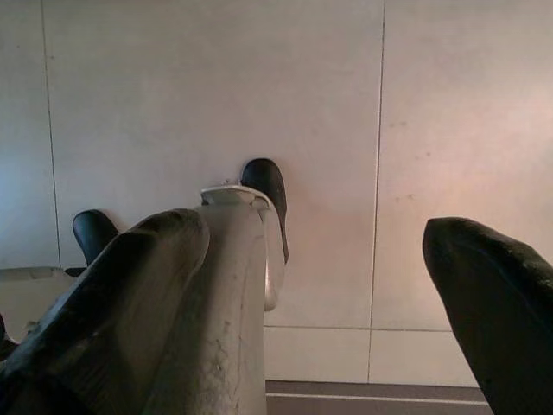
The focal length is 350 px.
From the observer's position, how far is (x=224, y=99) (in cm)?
57.4

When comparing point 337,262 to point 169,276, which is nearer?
point 169,276

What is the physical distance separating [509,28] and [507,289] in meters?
0.646

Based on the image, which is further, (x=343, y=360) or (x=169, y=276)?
(x=343, y=360)

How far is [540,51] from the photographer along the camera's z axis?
1.805 feet

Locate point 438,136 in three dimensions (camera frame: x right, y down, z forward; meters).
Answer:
(0.266, -0.111, 0.575)

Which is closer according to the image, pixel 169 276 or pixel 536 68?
pixel 169 276

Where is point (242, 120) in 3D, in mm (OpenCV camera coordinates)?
(-58, -137, 578)

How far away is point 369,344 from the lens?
639mm

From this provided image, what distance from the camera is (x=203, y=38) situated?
0.560 meters

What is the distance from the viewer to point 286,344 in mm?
646

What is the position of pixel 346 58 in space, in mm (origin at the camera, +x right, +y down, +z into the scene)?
(111, -233, 560)

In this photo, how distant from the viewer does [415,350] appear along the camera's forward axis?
2.095 feet

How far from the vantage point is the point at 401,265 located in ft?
2.011

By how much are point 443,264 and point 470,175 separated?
568 mm

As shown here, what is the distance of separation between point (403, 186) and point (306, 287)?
9.61 inches

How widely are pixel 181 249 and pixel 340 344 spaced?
62.4cm

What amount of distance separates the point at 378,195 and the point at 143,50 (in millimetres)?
458

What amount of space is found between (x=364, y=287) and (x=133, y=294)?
602 mm

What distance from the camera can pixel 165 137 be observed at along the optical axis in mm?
587

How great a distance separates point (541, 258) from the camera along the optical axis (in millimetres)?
70
